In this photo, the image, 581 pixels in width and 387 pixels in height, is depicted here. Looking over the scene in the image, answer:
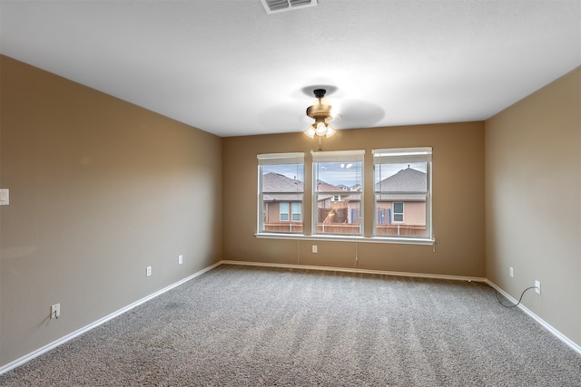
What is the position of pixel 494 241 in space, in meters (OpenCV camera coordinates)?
(2.90, 0.68, 3.85)

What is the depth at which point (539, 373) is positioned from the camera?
205 centimetres

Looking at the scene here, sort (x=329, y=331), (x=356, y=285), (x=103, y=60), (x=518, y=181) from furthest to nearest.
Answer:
(x=356, y=285)
(x=518, y=181)
(x=329, y=331)
(x=103, y=60)

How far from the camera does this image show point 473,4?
5.14 feet

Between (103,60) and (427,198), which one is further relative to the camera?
(427,198)

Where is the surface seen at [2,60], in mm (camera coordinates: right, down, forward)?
(-2231, -1033, 2098)

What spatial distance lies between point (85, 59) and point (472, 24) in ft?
9.46

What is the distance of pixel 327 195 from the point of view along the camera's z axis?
486 cm

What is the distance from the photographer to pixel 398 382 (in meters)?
1.96

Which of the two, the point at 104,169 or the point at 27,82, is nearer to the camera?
the point at 27,82

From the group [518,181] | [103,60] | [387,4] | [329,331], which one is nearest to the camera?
[387,4]

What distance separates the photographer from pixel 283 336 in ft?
8.46

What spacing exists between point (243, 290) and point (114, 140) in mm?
2471

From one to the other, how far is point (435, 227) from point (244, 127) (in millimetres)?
3477

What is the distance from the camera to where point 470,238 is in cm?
417

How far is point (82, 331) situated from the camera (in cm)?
266

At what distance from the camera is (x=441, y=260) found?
14.0 ft

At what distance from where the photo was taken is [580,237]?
7.63 feet

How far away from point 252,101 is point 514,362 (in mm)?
3511

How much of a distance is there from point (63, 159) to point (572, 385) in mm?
4493

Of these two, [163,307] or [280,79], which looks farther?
[163,307]

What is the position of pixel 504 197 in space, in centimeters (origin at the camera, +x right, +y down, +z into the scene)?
(281, 5, 356)

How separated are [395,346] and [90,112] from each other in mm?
3724
